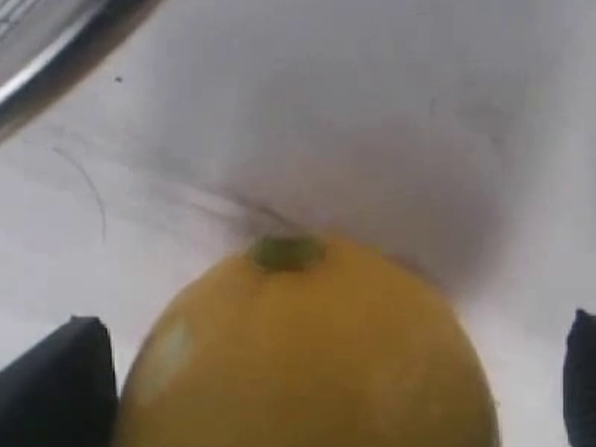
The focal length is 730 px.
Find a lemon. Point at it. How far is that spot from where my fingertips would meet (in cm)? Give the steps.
Where the fingertips would meet: pixel (341, 368), depth ~ 12.0 cm
Lemon: pixel (306, 401), depth ~ 9.3 cm
Forward = object depth - fingertip depth = 9.3 - 12.0 = -2.7 cm
Right of the fingertips ~ -0.5 cm
Down from the fingertips ~ -0.3 cm
Total distance = sqrt(forward**2 + right**2 + down**2) = sqrt((-2.7)**2 + (-0.5)**2 + (-0.3)**2) = 2.8 cm
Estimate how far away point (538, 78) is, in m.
0.130
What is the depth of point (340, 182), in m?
0.135
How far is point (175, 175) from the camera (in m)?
0.136
